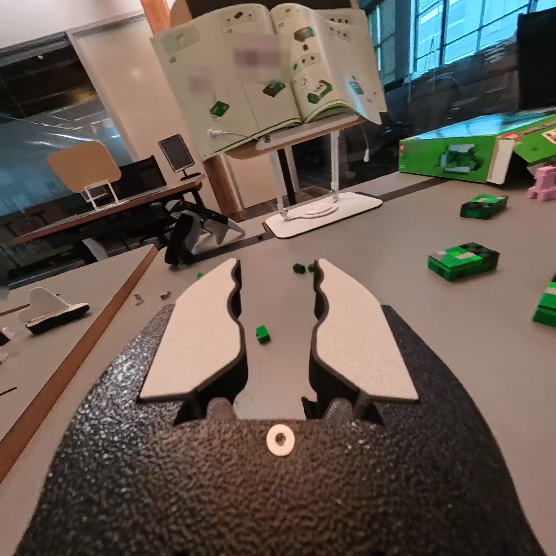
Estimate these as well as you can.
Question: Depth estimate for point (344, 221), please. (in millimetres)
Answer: Maybe 439 mm.

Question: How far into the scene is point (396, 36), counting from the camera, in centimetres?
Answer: It's 486.2 cm away.

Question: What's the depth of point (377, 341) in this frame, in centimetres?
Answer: That's 7.8 cm.

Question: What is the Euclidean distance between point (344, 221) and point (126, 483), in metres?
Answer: Estimated: 0.448 m.

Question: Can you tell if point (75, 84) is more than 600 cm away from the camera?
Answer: No.

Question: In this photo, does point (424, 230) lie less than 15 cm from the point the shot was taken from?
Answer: No.

